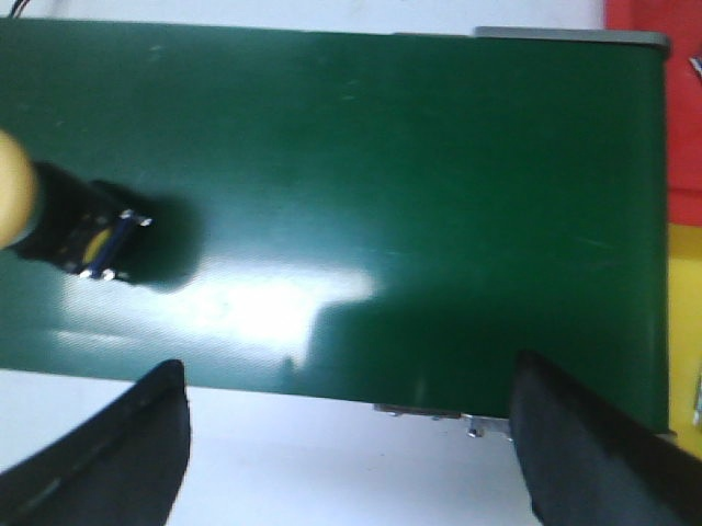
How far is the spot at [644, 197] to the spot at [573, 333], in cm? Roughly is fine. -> 6 cm.
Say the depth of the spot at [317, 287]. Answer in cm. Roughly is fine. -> 21 cm.
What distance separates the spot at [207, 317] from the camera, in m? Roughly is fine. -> 0.21 m.
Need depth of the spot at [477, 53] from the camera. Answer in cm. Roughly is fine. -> 22 cm.
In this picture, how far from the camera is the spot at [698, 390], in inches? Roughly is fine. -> 10 in.
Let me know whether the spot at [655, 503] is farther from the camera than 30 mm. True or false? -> True.
